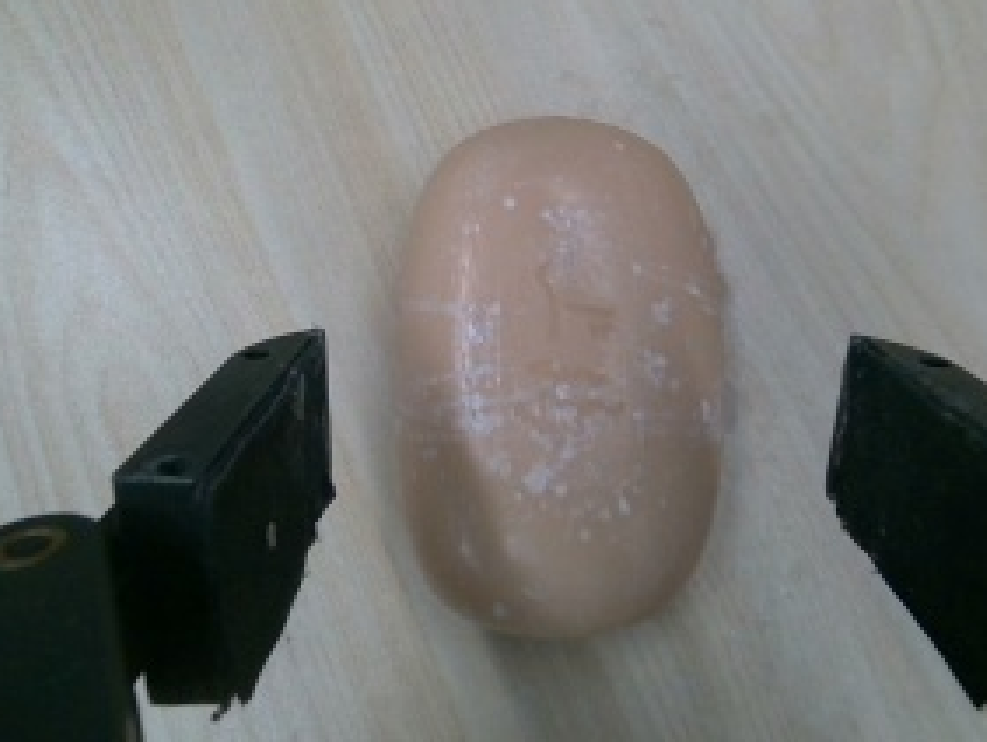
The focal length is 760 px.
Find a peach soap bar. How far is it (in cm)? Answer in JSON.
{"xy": [561, 372], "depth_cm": 12.4}
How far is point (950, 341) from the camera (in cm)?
15.6
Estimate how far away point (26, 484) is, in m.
0.142
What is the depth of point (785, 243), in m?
0.158
